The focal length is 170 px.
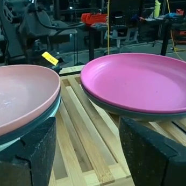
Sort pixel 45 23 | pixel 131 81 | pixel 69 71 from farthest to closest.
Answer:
1. pixel 69 71
2. pixel 45 23
3. pixel 131 81

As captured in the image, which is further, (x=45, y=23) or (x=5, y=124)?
(x=45, y=23)

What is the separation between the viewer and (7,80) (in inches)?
11.51

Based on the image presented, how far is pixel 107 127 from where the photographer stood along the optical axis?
234 millimetres

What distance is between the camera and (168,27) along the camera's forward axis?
2883 millimetres

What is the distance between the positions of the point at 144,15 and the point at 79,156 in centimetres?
264.5

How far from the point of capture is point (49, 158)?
3.30 inches

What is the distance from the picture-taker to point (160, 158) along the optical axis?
0.220ft

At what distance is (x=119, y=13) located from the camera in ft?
7.23

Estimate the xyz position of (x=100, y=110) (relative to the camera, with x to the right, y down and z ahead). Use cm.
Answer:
(1.0, 2.6, 26.8)

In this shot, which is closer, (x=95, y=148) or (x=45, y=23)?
(x=95, y=148)

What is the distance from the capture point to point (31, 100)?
246 mm

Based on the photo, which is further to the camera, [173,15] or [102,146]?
[173,15]

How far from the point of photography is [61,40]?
0.99 m

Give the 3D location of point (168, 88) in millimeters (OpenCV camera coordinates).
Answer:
(122, -7, 298)

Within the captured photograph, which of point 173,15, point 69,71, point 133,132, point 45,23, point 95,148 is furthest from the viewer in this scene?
point 173,15

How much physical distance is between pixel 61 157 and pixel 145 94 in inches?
6.43

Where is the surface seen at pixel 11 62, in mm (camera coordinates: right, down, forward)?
(-279, -104, 565)

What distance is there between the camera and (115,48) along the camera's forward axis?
3.39m

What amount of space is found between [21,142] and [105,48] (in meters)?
3.48

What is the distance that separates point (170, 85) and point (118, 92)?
0.09 meters

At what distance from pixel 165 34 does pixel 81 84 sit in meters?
3.06
